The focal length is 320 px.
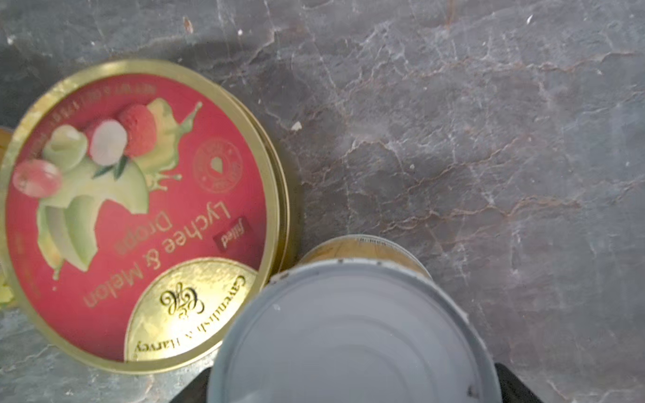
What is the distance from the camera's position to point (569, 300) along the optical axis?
0.411 ft

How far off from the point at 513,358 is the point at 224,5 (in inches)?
7.68

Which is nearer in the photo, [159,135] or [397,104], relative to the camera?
[159,135]

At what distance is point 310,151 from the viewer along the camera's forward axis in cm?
14.3

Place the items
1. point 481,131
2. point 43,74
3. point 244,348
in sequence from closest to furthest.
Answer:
point 244,348 < point 481,131 < point 43,74

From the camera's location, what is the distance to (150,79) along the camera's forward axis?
0.367ft

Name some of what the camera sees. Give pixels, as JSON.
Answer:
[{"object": "pale-topped can", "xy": [353, 328]}]

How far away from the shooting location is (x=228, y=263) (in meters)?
0.11

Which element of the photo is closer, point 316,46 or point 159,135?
point 159,135

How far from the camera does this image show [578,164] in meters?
0.12

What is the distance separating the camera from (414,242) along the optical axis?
0.14 meters

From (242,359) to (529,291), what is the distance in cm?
12.1

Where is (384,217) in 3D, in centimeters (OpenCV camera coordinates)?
(2.8, 0.6, 13.8)

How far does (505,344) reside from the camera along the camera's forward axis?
129mm

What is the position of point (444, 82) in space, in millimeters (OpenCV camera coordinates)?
(54, -49, 134)

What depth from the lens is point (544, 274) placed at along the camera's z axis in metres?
0.13

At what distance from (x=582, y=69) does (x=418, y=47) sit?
0.07 m

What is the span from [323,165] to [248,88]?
0.155 feet
